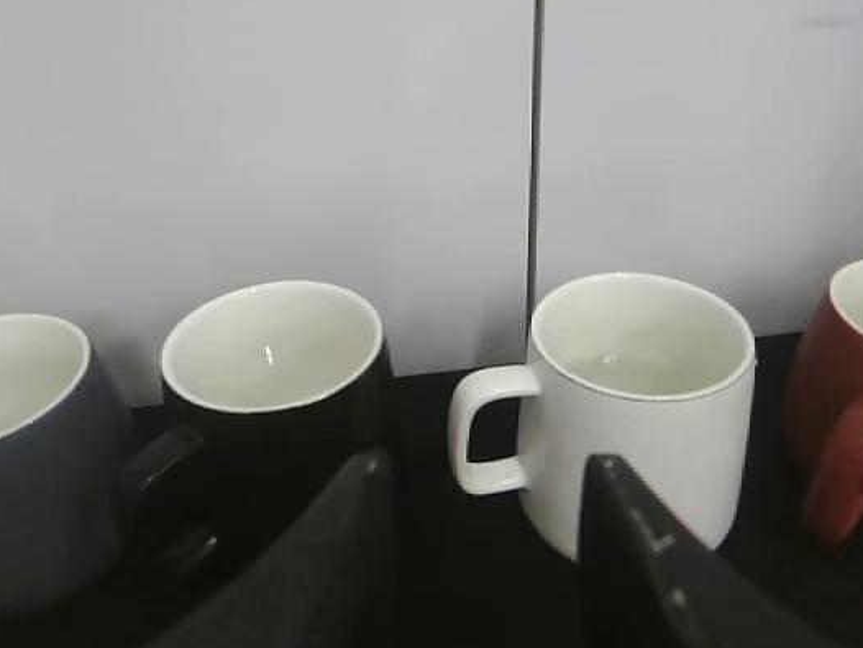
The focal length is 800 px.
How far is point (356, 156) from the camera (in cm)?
34.3
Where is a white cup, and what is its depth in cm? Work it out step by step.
Location: (639, 407)
Edge pixels: (454, 398), (749, 433)
Apparent span = √((749 - 454)² + (433 - 398)²) = 297 px
True span ≈ 10.6 cm
Distance from the camera = focal length · true span / apparent span = 800 · 10.6 / 297 = 28.6 cm
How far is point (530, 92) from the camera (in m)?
0.339
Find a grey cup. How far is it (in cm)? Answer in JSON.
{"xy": [15, 453], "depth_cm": 26.2}
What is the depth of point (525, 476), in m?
0.309
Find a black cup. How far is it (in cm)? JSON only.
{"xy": [276, 360], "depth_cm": 33.9}
